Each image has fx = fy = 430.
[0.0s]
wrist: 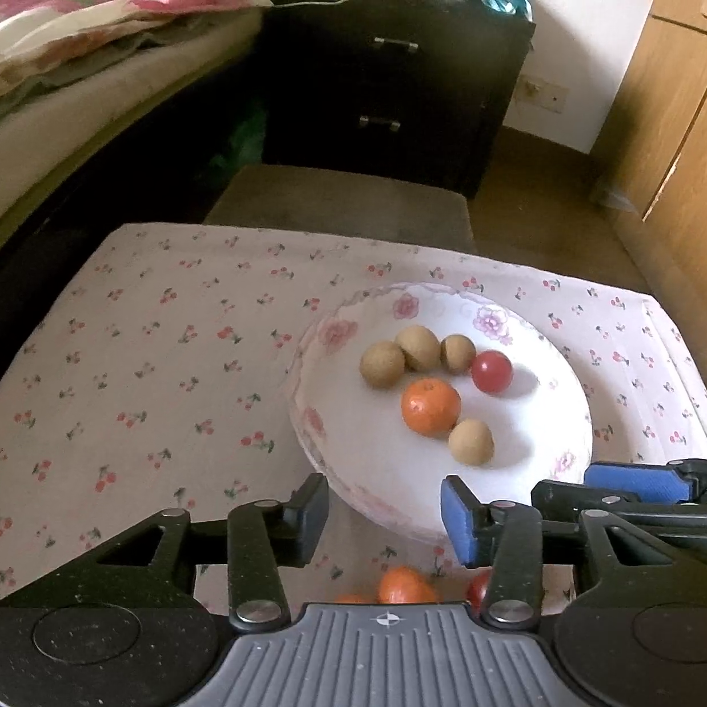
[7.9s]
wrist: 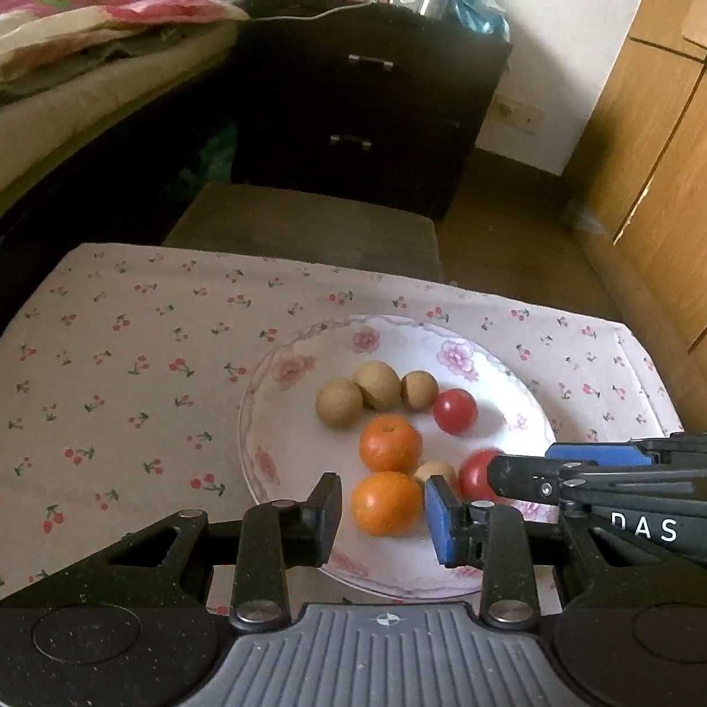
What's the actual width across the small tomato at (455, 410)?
2.7 centimeters.
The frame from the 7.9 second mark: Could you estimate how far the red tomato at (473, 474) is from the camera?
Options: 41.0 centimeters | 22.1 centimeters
22.1 centimeters
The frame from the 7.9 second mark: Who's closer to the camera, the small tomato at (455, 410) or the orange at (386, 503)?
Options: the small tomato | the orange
the orange
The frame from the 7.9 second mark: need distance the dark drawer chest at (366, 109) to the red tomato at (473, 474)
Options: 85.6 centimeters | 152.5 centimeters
85.6 centimeters
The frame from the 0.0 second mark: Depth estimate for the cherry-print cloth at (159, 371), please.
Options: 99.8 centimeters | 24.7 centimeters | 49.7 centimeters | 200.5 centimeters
24.7 centimeters
